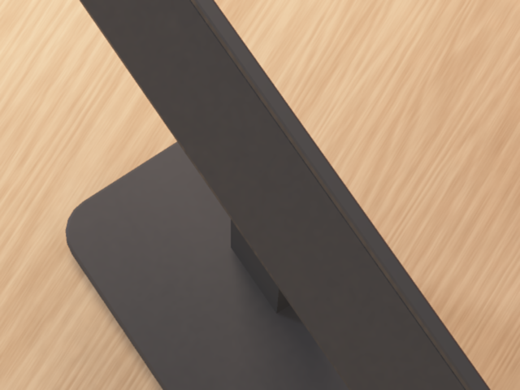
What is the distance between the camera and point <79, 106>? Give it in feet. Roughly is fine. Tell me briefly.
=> Close to 5 feet.
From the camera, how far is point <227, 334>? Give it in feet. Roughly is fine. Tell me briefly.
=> Maybe 5 feet.
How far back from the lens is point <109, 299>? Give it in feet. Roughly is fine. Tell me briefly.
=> Roughly 5 feet from the viewpoint.
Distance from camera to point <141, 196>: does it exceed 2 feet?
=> Yes.
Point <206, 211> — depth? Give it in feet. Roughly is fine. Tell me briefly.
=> I'd say 5 feet.
